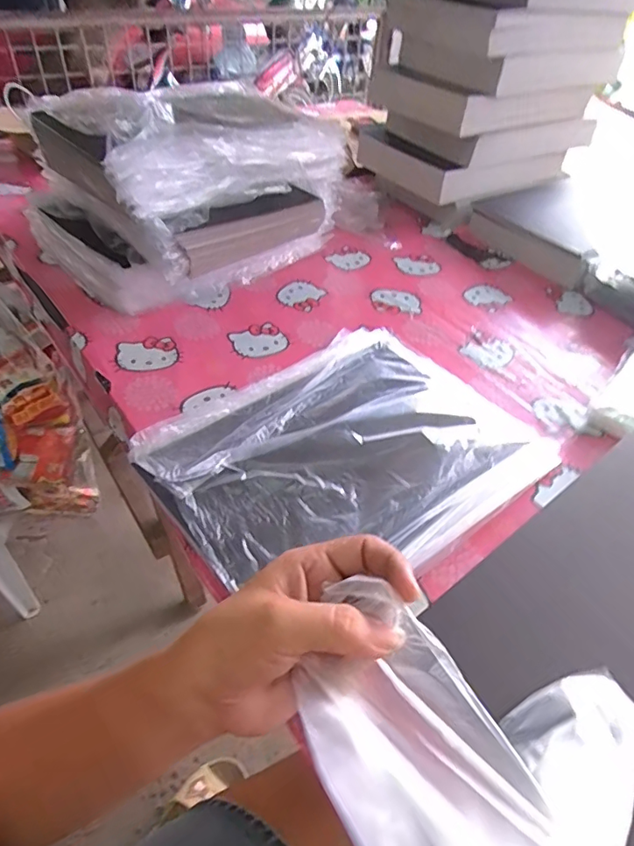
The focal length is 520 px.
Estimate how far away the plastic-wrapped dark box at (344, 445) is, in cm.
58.1
